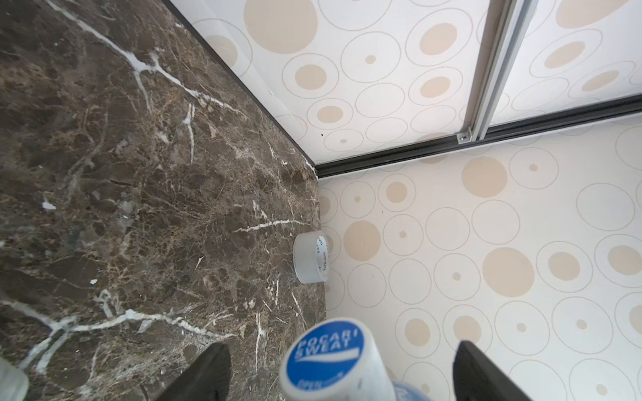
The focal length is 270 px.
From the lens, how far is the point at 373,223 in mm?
727

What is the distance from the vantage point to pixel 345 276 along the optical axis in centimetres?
71.8

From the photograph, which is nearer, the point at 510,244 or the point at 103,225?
the point at 103,225

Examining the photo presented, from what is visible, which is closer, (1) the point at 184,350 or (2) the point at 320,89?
(1) the point at 184,350

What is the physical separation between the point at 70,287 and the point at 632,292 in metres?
0.879

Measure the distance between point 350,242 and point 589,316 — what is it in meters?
0.540

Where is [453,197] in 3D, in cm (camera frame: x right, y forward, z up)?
(34.5, 66.9, 0.6)

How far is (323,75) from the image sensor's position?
0.492 metres

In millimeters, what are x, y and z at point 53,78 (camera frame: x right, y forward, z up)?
(-191, 206, 82)

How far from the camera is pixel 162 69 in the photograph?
299mm

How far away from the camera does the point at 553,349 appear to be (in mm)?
525

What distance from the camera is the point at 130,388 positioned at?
0.218 m

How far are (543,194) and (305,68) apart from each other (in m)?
0.606

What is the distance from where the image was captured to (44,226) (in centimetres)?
18.8

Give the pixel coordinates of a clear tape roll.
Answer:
(312, 256)

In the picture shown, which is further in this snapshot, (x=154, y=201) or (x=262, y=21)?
(x=262, y=21)

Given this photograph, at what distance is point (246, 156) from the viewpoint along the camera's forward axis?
42.6 cm

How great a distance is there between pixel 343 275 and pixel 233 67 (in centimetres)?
52.0
